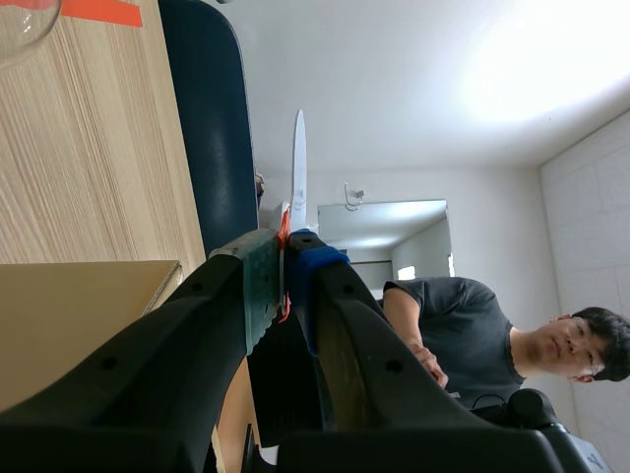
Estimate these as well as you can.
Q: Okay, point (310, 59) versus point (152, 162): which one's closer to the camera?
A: point (152, 162)
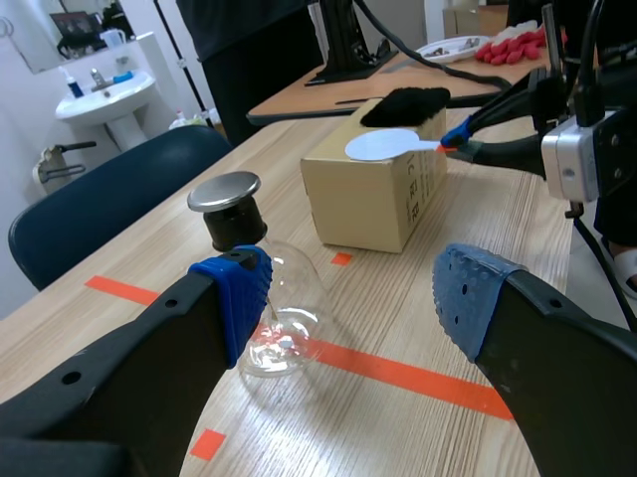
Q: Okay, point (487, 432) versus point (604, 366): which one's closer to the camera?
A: point (604, 366)
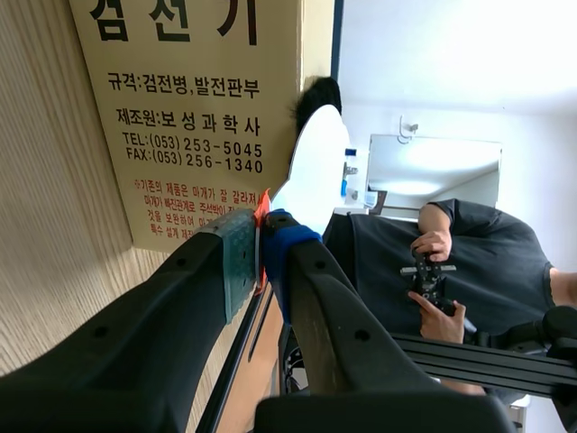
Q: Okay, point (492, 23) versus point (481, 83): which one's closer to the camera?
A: point (492, 23)
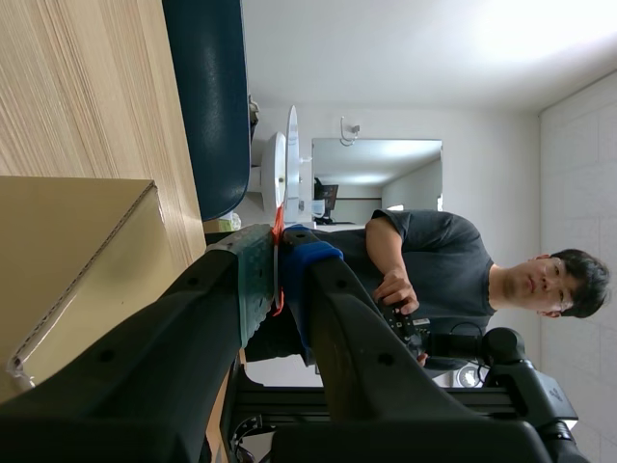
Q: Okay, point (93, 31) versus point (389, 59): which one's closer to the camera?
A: point (93, 31)
